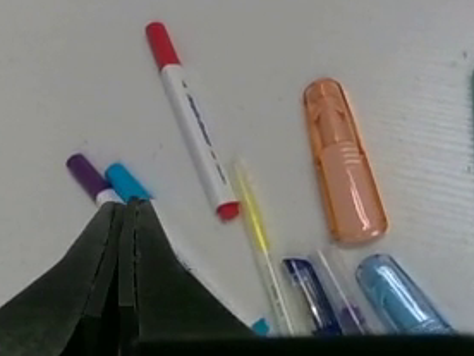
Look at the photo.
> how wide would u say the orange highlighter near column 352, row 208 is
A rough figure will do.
1 in
